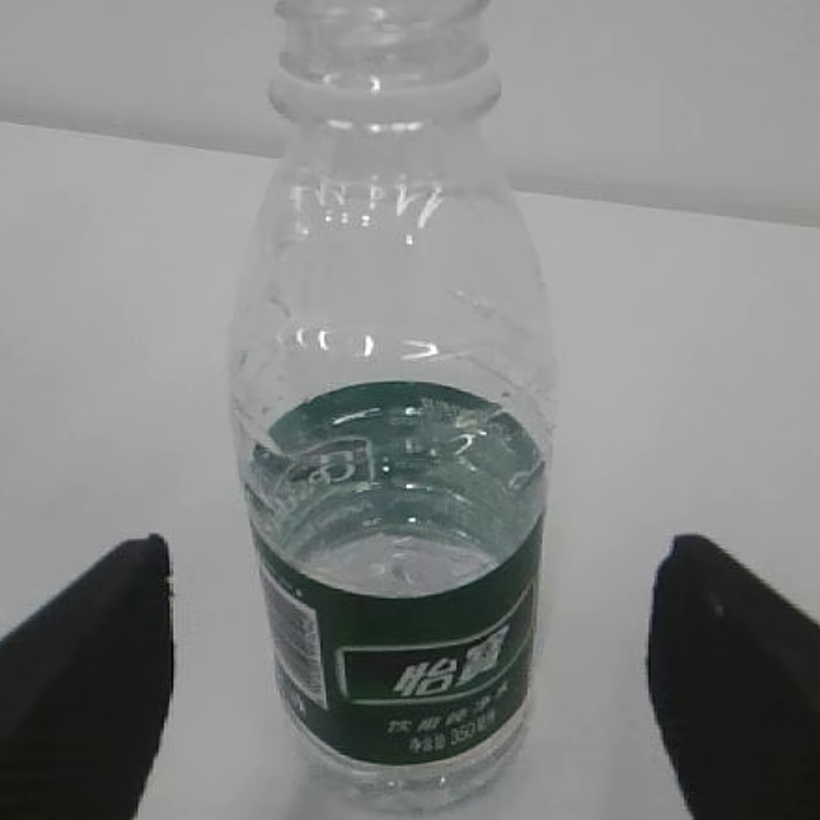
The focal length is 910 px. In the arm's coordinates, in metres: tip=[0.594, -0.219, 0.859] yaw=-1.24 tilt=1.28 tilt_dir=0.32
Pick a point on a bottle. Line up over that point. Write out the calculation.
Bottle: at (397, 448)
Where the gripper would land: below the image
Gap right in the image ≈ -0.001 m
Gap up in the image ≈ 0.030 m
Image right, in the arm's axes = (cos(yaw), sin(yaw)) = (cos(-1.24), sin(-1.24)) = (0.325, -0.946)
Image up, in the arm's axes = (-sin(yaw), cos(yaw)) = (0.946, 0.325)
Move = gap right · image right + gap up · image up = -0.001 · (0.325, -0.946) + 0.030 · (0.946, 0.325) = (0.028, 0.011) m
New position = tip + move = (0.594, -0.219) + (0.028, 0.011) = (0.622, -0.208) m
Distance to move = √(0.028² + 0.011²) = 0.030 m
Lined up to begin with (within 0.02 m)? 0.030 ≥ 0.02, so no
